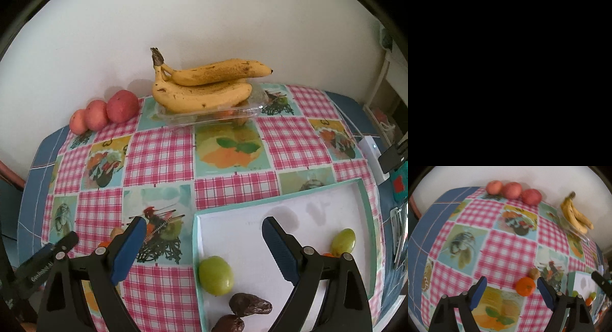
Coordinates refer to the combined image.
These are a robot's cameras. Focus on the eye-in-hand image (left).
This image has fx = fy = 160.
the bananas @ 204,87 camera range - 24.8 cm
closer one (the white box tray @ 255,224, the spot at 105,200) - the white box tray @ 255,224
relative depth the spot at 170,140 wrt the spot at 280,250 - 19.6 cm
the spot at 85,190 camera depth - 25.1 cm
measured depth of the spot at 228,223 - 20.1 cm
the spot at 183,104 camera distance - 22.1 cm
